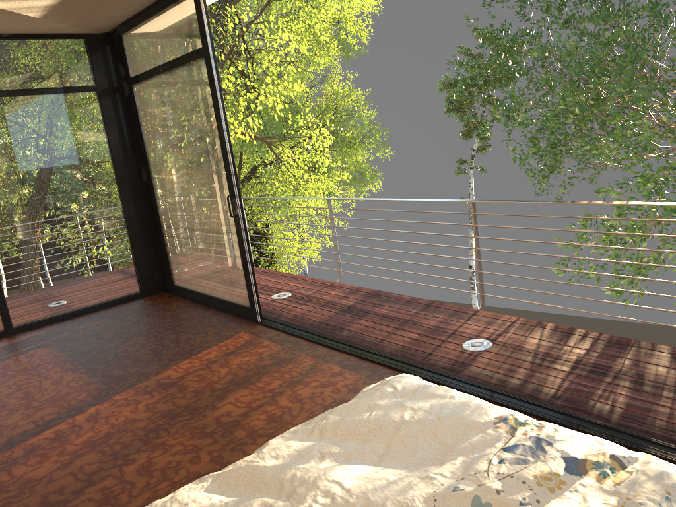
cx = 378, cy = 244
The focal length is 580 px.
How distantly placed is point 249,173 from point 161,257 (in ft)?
37.9

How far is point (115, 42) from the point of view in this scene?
5.37m

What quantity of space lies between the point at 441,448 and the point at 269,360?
2436 mm

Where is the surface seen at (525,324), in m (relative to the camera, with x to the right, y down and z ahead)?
(0.93, 0.51, 3.70)

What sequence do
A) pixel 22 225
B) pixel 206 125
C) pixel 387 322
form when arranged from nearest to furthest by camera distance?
pixel 387 322
pixel 206 125
pixel 22 225

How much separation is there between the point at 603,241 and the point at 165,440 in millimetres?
5558

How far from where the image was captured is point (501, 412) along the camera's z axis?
1.54 m

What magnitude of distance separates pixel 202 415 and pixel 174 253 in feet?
8.82

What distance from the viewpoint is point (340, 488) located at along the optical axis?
1252 millimetres

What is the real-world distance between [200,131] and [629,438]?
3.56 m

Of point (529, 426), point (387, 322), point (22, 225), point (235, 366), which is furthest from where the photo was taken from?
point (22, 225)

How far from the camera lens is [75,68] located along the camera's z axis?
521 cm

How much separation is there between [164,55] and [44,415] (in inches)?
110

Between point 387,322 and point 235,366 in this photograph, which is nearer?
point 235,366

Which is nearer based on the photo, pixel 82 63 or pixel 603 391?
pixel 603 391

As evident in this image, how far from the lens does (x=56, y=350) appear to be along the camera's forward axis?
445 cm

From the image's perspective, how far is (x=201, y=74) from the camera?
423 centimetres

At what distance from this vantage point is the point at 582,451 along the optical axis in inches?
51.3

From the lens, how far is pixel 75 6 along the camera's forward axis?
12.9ft

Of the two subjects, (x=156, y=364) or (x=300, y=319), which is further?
(x=300, y=319)

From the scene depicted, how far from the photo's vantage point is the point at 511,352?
3297mm

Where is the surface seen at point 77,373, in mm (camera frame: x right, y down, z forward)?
(-2011, 862, 3892)

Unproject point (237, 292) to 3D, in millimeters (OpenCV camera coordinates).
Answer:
(-1118, 374, 4610)
